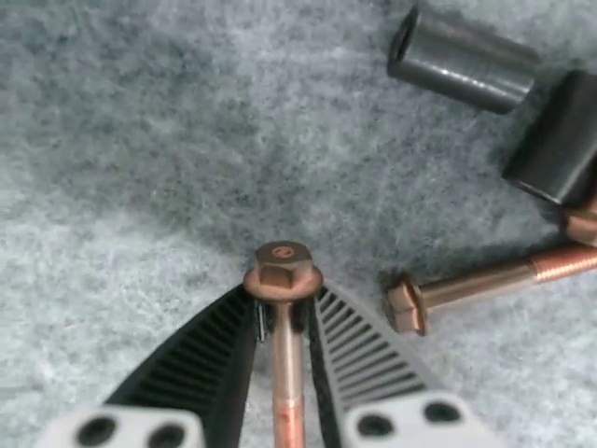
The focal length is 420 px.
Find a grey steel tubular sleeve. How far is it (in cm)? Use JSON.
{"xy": [444, 55], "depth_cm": 10.5}
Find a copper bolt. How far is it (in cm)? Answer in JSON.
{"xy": [407, 302], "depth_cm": 12.8}
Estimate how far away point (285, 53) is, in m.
0.118
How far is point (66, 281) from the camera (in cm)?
13.6
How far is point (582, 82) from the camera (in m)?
0.111
